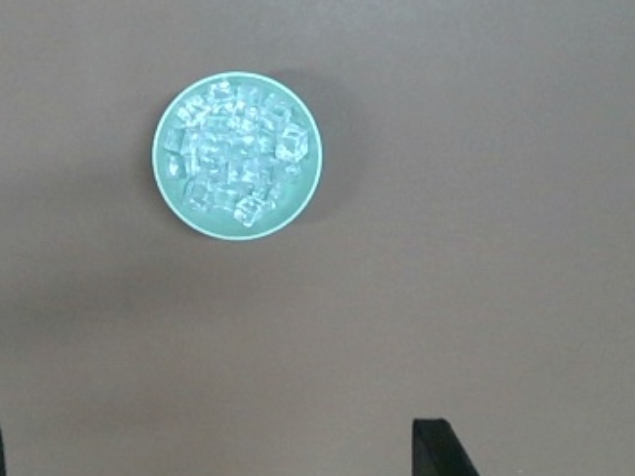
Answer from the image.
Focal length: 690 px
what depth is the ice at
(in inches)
About 22.5 inches.
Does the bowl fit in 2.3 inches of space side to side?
No.
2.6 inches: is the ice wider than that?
Yes.
